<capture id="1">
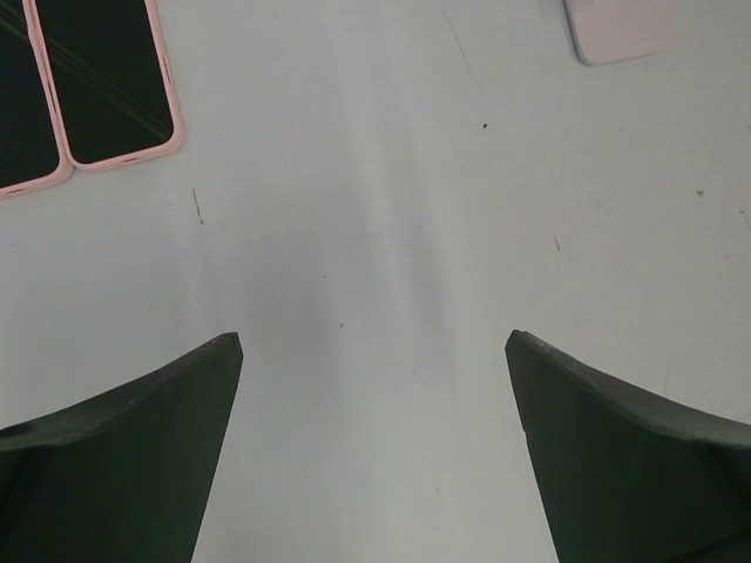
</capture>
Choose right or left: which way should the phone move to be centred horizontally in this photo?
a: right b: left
a
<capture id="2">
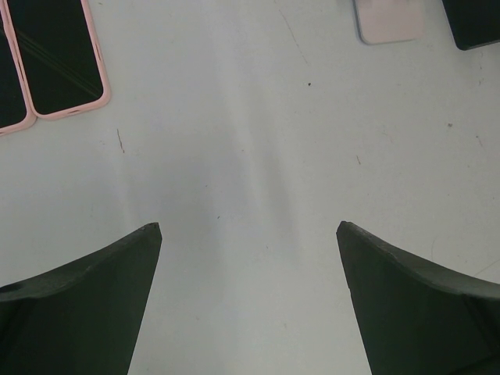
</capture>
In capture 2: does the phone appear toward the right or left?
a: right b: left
b
